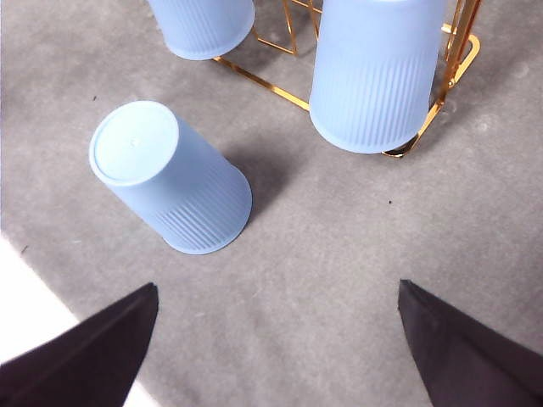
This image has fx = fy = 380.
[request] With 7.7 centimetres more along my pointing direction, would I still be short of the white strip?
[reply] yes
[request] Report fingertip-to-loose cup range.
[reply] The loose cup is located 12.2 centimetres from the end effector's fingertips.
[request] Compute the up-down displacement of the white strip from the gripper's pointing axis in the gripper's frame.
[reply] To bring the jaws onto the white strip vertically in the wrist view, the gripper should travel 12.8 centimetres down.
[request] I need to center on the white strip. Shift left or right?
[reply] Relative to the gripper, the white strip is on the left.
